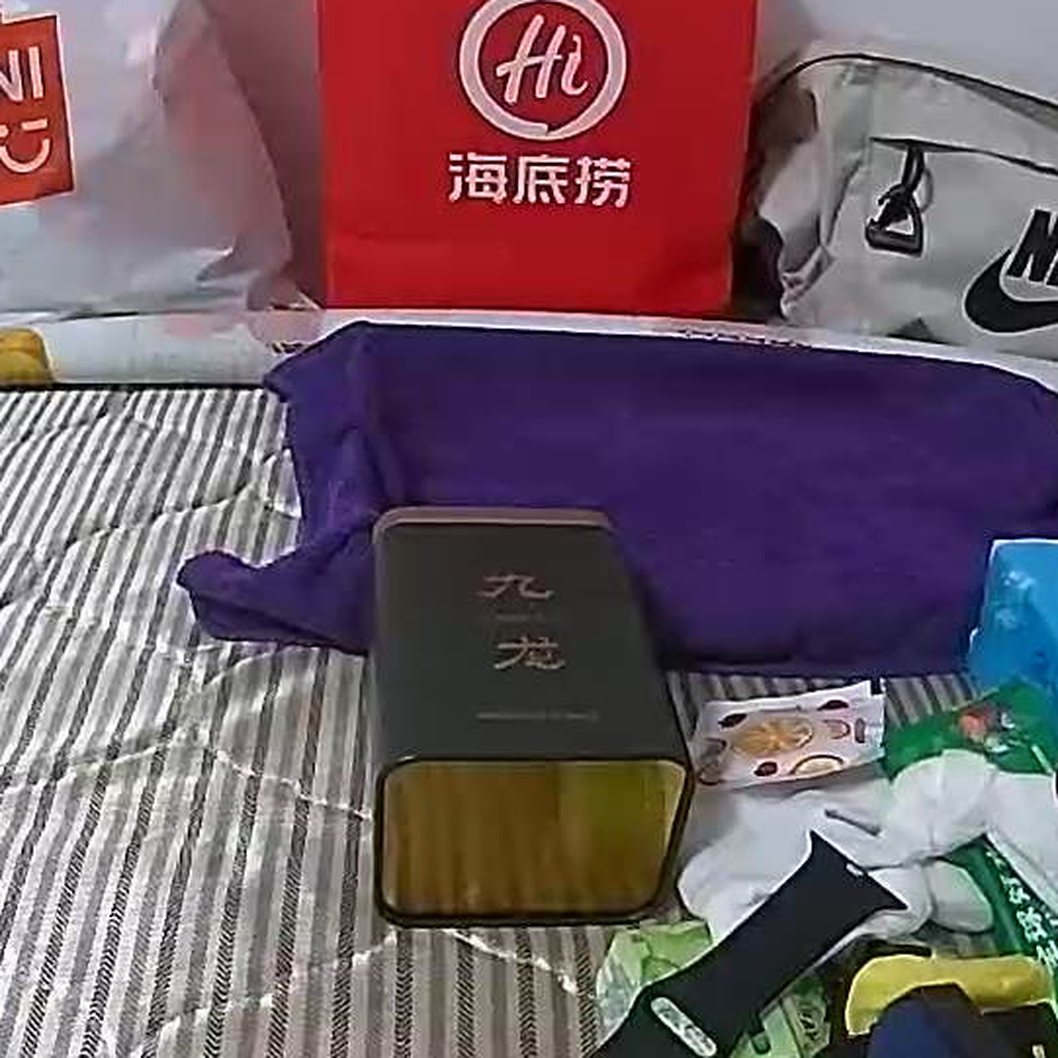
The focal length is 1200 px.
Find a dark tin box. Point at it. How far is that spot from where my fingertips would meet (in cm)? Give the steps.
Where the fingertips would meet: at (367, 961), depth ≈ 13.1 cm
Dark tin box: at (519, 712), depth ≈ 30.0 cm
Ahead = object depth − fingertip depth = 30.0 − 13.1 = 16.9 cm
Right of the fingertips ≈ 3.8 cm
Down from the fingertips ≈ -1.9 cm
Distance = √(ahead² + right² + down²) = √(16.9² + 3.8² + (-1.9)²) = 17.4 cm
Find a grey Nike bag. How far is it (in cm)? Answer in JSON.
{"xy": [1017, 214], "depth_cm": 56.1}
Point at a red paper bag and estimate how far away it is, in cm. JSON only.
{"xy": [538, 77], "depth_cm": 56.0}
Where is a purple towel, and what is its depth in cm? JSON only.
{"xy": [705, 487], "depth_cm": 50.5}
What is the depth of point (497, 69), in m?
0.560
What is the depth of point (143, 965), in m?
0.311
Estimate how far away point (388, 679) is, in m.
0.313
